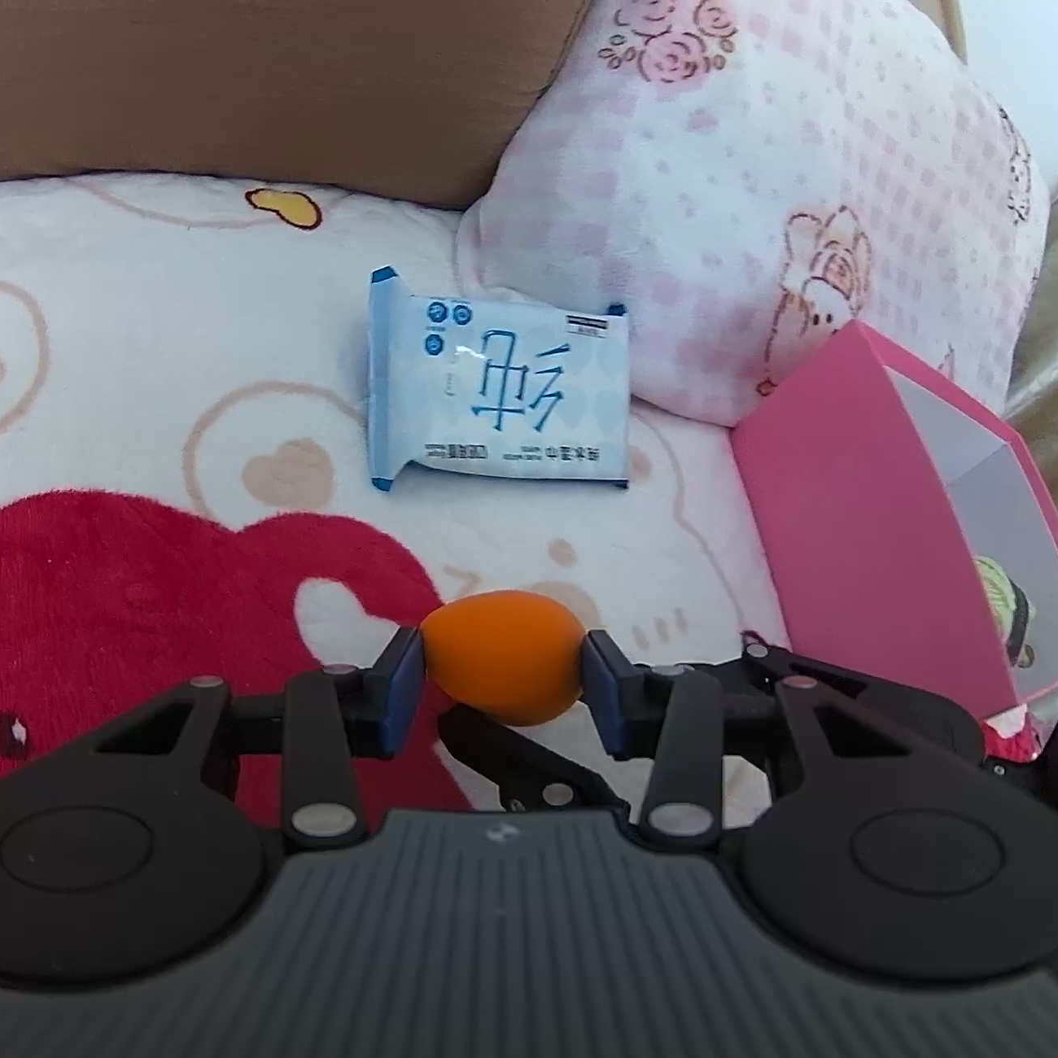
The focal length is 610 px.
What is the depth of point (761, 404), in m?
0.31
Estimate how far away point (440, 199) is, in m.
0.31
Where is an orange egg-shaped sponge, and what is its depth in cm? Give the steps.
Location: (500, 652)
Edge pixels: (494, 715), (506, 591)
Size in pixels = sqrt((506 - 494)^2 + (715 - 591)^2) = 125 px
Real size ≈ 3.3 cm
Depth = focal length * real size / size in pixels = 610 * 3.3 / 125 = 16.1 cm
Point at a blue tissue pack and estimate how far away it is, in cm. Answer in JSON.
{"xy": [473, 387], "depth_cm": 22.7}
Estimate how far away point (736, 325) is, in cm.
29.1
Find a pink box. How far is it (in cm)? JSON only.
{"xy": [911, 531], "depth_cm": 21.7}
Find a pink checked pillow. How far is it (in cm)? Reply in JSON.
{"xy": [758, 174], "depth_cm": 26.8}
